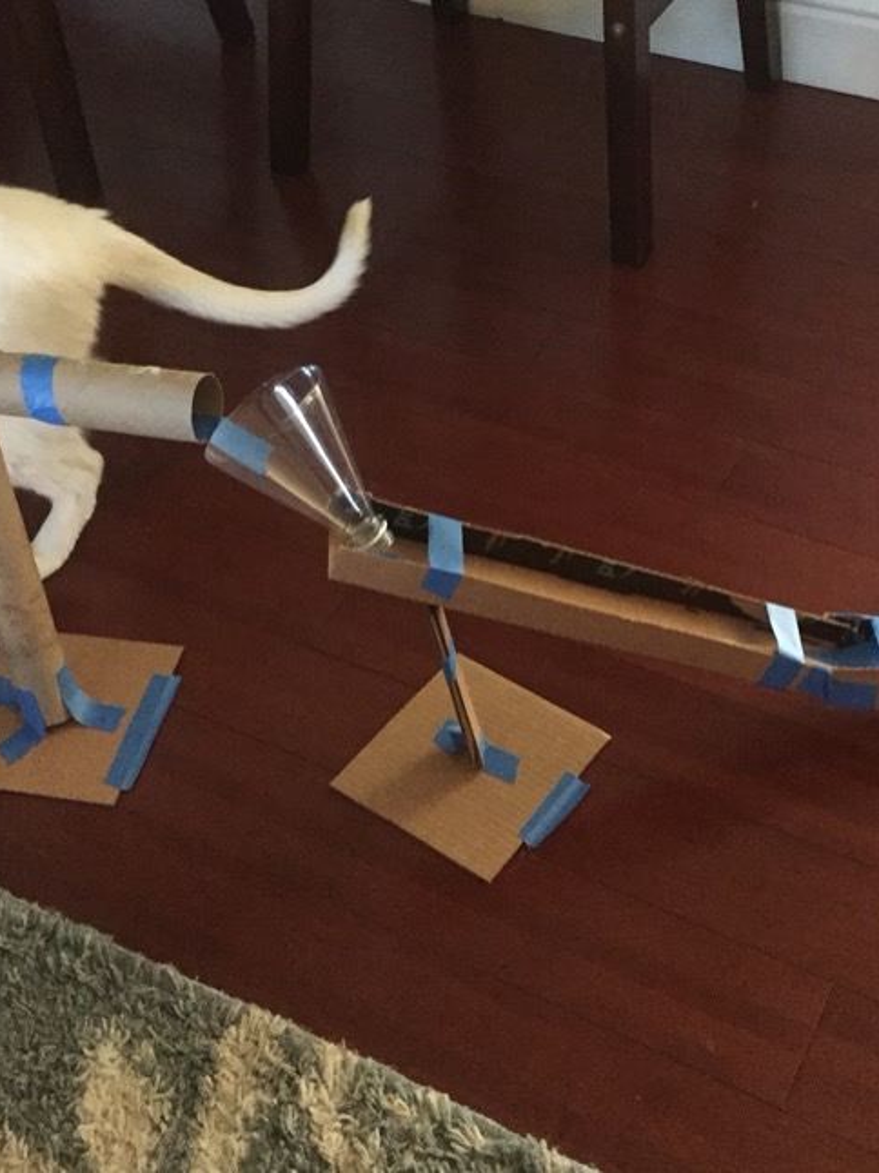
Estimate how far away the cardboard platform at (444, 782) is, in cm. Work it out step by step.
Edge pixels: (371, 740), (537, 841)
Real size ≈ 17.9 cm
Size in pixels = sqrt((537 - 371)^2 + (841 - 740)^2) = 194 px
Focal length ≈ 1380 px
Depth = focal length * real size / size in pixels = 1380 * 17.9 / 194 = 127.3 cm
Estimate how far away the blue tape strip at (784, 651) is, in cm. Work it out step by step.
Edge pixels: (786, 607), (782, 690)
Real size ≈ 7.2 cm
Size in pixels = sqrt((786 - 782)^2 + (690 - 607)^2) = 83 px
Depth = focal length * real size / size in pixels = 1380 * 7.2 / 83 = 119.7 cm
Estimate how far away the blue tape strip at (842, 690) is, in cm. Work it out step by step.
Edge pixels: (801, 678), (876, 704)
Real size ≈ 7.1 cm
Size in pixels = sqrt((876 - 801)^2 + (704 - 678)^2) = 79 px
Depth = focal length * real size / size in pixels = 1380 * 7.1 / 79 = 124.0 cm
